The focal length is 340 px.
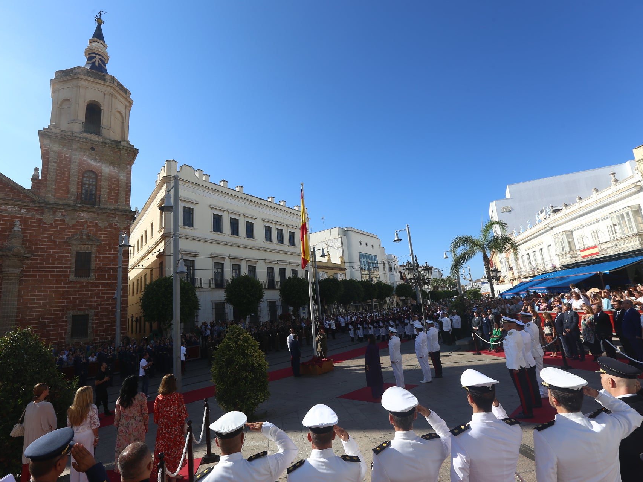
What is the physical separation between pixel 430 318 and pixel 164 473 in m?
17.7

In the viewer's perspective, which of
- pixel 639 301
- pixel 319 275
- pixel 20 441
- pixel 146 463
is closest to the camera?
pixel 146 463

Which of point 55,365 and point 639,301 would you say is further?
point 639,301

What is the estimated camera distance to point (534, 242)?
1405 inches

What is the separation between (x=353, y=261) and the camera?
169 ft

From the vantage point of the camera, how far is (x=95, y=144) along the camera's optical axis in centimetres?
2035

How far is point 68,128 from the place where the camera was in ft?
66.0

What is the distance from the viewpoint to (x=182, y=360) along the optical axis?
14.8 metres

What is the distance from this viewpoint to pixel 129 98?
75.9 ft

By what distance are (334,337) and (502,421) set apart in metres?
22.6

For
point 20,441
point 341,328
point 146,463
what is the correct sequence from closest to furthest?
1. point 146,463
2. point 20,441
3. point 341,328

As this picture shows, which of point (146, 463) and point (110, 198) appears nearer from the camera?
point (146, 463)

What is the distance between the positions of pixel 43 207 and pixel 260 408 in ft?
59.5

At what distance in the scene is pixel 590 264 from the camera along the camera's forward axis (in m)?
27.0

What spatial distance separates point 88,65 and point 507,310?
3013cm

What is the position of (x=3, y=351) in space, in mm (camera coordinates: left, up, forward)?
(4805, -1673, 4928)

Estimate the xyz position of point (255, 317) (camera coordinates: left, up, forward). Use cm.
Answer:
(561, -651, 2845)

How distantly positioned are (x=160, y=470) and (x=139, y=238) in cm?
3514

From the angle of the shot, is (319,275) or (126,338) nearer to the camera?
(126,338)

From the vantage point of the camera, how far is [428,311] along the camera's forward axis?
23.3 meters

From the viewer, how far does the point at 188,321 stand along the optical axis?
23153mm

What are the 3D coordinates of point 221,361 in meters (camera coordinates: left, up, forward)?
(2.11, -2.53, 7.00)

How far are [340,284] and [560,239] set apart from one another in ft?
65.0
